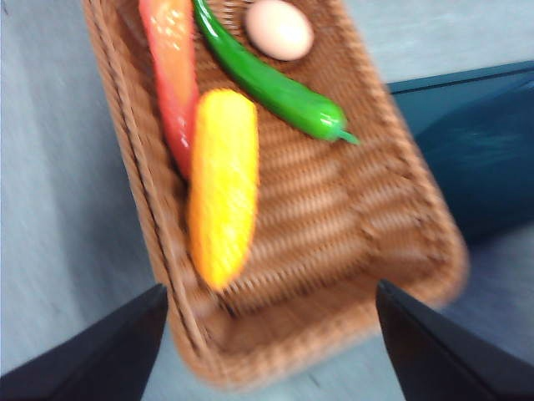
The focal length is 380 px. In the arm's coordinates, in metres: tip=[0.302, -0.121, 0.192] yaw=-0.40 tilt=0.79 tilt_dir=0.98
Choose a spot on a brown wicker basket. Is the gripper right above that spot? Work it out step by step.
Brown wicker basket: at (417, 226)
Going straight down, the gripper lands at: (236, 330)
Offset right in the image ≈ 0.129 m
Offset up in the image ≈ 0.073 m
Image right, in the arm's axes = (cos(yaw), sin(yaw)) = (cos(-0.40), sin(-0.40)) = (0.921, -0.389)
Image up, in the arm's axes = (-sin(yaw), cos(yaw)) = (0.389, 0.921)
Move = offset right × image right + offset up × image up = 0.129 × (0.921, -0.389) + 0.073 × (0.389, 0.921) = (0.147, 0.017) m
New position = tip + move = (0.302, -0.121) + (0.147, 0.017) = (0.449, -0.104) m
Length of the move = √(0.147² + 0.017²) = 0.148 m
Lined up (within 0.02 m)? 0.148 ≥ 0.02, so no
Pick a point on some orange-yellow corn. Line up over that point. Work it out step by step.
Orange-yellow corn: at (221, 188)
Going straight down, the gripper lands at: (236, 330)
Offset right in the image ≈ -0.015 m
Offset up in the image ≈ 0.088 m
Image right, in the arm's axes = (cos(yaw), sin(yaw)) = (cos(-0.40), sin(-0.40)) = (0.921, -0.389)
Image up, in the arm's axes = (-sin(yaw), cos(yaw)) = (0.389, 0.921)
Move = offset right × image right + offset up × image up = -0.015 × (0.921, -0.389) + 0.088 × (0.389, 0.921) = (0.020, 0.087) m
New position = tip + move = (0.302, -0.121) + (0.020, 0.087) = (0.322, -0.034) m
Length of the move = √(0.020² + 0.087²) = 0.089 m
Already lined up (within 0.02 m)? 0.089 ≥ 0.02, so no
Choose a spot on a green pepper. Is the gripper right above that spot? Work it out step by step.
Green pepper: at (271, 83)
Going straight down, the gripper lands at: (236, 330)
Offset right in the image ≈ 0.021 m
Offset up in the image ≈ 0.192 m
Image right, in the arm's axes = (cos(yaw), sin(yaw)) = (cos(-0.40), sin(-0.40)) = (0.921, -0.389)
Image up, in the arm's axes = (-sin(yaw), cos(yaw)) = (0.389, 0.921)
Move = offset right × image right + offset up × image up = 0.021 × (0.921, -0.389) + 0.192 × (0.389, 0.921) = (0.094, 0.169) m
New position = tip + move = (0.302, -0.121) + (0.094, 0.169) = (0.396, 0.048) m
Length of the move = √(0.094² + 0.169²) = 0.193 m
Lined up (within 0.02 m)? 0.193 ≥ 0.02, so no
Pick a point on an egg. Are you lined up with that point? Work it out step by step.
Egg: at (279, 28)
Going straight down, the gripper lands at: (236, 330)
Offset right in the image ≈ 0.026 m
Offset up in the image ≈ 0.242 m
Image right, in the arm's axes = (cos(yaw), sin(yaw)) = (cos(-0.40), sin(-0.40)) = (0.921, -0.389)
Image up, in the arm's axes = (-sin(yaw), cos(yaw)) = (0.389, 0.921)
Move = offset right × image right + offset up × image up = 0.026 × (0.921, -0.389) + 0.242 × (0.389, 0.921) = (0.118, 0.213) m
New position = tip + move = (0.302, -0.121) + (0.118, 0.213) = (0.420, 0.092) m
Length of the move = √(0.118² + 0.213²) = 0.244 m
Lined up (within 0.02 m)? 0.244 ≥ 0.02, so no
